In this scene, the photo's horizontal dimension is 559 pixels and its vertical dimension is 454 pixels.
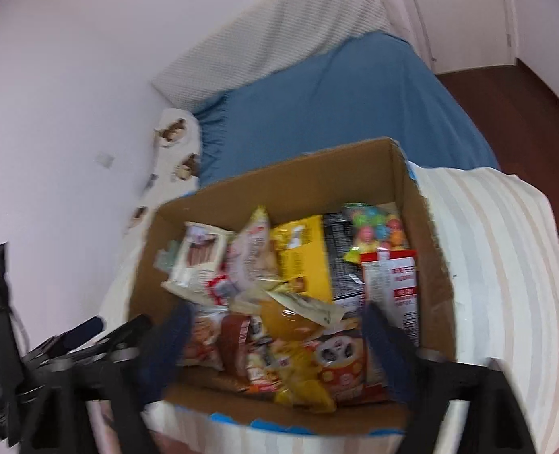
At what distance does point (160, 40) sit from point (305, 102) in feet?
3.793

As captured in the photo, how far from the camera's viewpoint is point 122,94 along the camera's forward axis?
1.221m

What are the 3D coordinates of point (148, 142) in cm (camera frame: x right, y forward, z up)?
(-85.4, 140.2, 56.1)

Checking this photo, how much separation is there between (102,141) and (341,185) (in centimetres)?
144.4

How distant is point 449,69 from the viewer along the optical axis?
1.141 m

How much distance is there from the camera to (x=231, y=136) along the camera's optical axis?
1171 mm

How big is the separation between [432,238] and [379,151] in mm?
114

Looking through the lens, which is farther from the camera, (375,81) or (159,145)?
(159,145)

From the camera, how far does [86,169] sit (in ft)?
3.345

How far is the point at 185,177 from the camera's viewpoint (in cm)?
123.6

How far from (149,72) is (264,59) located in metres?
0.859

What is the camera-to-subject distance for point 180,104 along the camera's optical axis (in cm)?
156.4

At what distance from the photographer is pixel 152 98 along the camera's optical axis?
1.450 metres

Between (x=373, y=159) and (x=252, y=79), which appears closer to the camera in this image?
(x=373, y=159)

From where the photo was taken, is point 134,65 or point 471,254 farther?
point 134,65

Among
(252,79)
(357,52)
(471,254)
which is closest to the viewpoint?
(471,254)

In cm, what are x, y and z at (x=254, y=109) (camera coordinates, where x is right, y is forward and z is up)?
(-12.6, 116.1, 59.6)

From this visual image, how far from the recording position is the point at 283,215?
0.335 m

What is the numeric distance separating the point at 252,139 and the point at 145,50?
3.812 feet

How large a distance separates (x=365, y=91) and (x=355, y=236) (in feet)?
2.471

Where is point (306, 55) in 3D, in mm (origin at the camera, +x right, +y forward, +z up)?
(151, 1182, 993)

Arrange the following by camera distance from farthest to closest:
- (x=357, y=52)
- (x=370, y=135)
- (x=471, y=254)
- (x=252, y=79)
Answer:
(x=252, y=79), (x=357, y=52), (x=370, y=135), (x=471, y=254)

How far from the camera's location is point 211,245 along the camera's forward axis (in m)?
0.345
